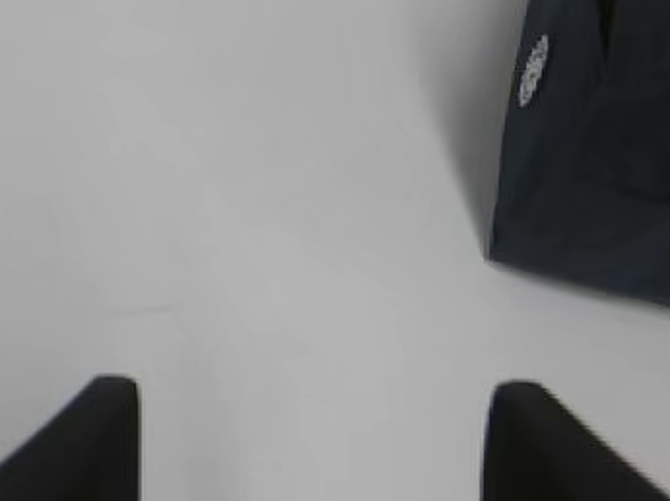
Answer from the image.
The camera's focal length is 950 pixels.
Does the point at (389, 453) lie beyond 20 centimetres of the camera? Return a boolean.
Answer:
True
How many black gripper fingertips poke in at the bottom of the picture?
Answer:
There are two gripper fingertips at the bottom.
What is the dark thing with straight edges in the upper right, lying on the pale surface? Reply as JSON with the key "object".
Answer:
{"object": "a piece of dark fabric, possibly a bag or garment"}
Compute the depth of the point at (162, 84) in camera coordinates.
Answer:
49 centimetres
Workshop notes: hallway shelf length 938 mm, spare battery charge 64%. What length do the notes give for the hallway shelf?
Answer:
938 mm
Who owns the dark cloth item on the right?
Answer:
I can't tell from the photo who owns it.
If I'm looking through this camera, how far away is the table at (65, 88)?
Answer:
49 centimetres
